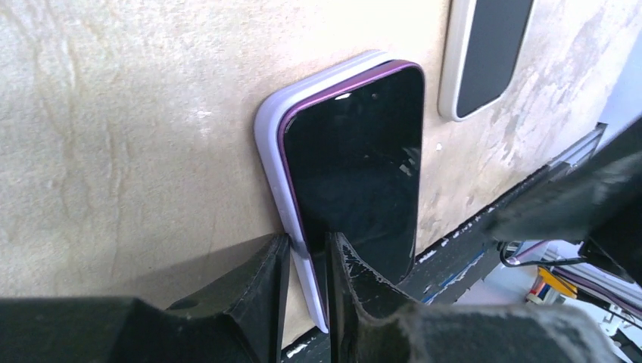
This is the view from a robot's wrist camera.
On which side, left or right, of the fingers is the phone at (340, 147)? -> right
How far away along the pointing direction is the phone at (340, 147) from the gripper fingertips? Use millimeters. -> 15
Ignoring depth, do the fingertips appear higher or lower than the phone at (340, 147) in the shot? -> lower
